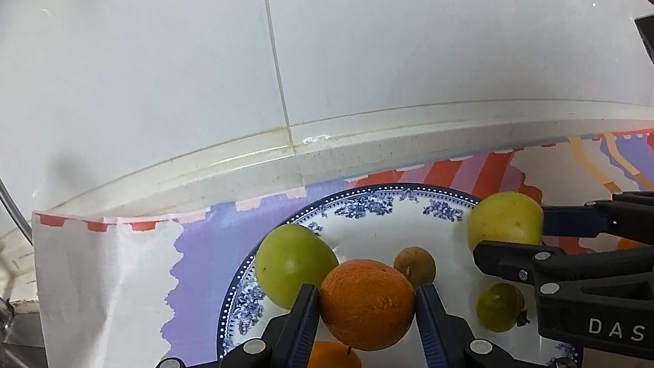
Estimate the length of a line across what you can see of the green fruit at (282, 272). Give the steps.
Actual size: about 4.2 cm
Edge pixels: (265, 293), (315, 235)
Apparent size = sqrt((315 - 265)^2 + (293 - 235)^2) = 77 px
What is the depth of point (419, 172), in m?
0.25
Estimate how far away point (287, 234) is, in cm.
15.6
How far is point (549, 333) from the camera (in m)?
0.08
